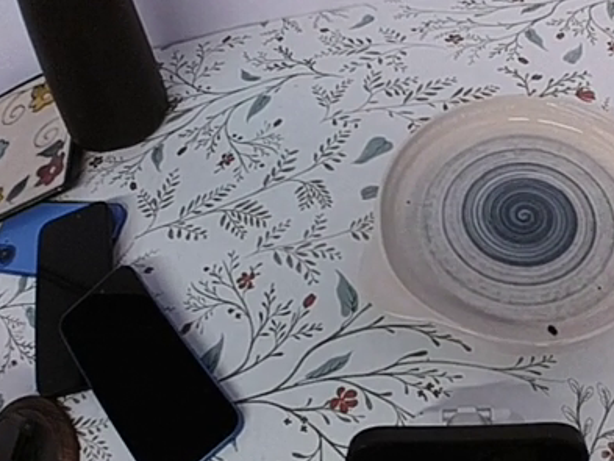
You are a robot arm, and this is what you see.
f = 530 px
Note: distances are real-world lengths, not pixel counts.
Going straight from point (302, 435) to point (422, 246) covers 133 mm.
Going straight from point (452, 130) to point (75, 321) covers 292 mm.
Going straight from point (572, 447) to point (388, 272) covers 206 mm.
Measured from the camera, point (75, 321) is 344 mm away.
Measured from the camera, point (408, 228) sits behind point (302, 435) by 43 mm.
